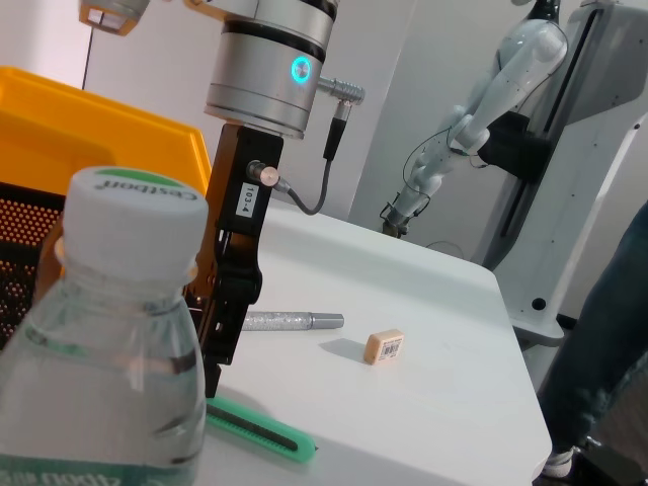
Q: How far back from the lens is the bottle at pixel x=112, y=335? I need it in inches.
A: Somewhere near 5.7 inches.
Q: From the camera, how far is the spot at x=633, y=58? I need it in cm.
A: 177.5 centimeters or so.
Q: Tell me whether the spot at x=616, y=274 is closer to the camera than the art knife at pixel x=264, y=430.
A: Nope.
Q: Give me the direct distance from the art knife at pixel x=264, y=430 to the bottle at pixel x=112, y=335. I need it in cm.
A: Estimated: 21.7 centimeters.
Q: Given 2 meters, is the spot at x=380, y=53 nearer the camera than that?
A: Yep.
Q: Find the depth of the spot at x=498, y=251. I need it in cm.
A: I'd say 207.3 centimeters.
